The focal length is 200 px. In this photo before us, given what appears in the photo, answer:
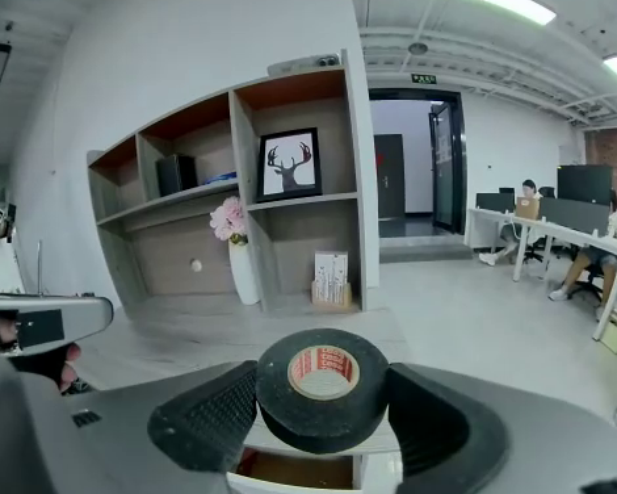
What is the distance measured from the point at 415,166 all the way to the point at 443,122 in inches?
38.45

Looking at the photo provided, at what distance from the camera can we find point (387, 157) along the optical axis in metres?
3.709

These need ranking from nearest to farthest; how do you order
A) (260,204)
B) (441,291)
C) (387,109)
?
1. (260,204)
2. (441,291)
3. (387,109)

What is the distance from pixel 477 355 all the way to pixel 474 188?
2750 mm

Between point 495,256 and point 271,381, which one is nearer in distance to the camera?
point 271,381

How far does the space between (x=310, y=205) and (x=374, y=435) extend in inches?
20.11

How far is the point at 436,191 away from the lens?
3390 millimetres

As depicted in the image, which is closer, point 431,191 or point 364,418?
point 364,418

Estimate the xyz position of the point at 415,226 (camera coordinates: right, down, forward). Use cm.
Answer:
(211.3, -43.7, 363.6)

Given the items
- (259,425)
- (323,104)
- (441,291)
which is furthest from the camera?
(441,291)

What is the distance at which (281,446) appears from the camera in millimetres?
171

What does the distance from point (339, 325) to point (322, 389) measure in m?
0.172

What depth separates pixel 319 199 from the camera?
406mm

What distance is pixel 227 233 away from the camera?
468 mm

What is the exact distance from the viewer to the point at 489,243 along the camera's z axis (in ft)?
8.111

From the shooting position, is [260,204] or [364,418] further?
[260,204]

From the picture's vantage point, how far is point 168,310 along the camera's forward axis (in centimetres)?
56.6

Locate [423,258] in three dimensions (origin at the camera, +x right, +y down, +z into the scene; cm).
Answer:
(170.8, 14.1, 268.2)

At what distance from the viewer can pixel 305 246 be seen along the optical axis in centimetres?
57.5

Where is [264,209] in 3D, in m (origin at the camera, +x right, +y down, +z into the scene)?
(-0.120, -0.103, 0.538)

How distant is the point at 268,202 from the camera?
423 millimetres

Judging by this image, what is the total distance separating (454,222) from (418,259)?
1048mm

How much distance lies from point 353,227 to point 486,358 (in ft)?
4.108
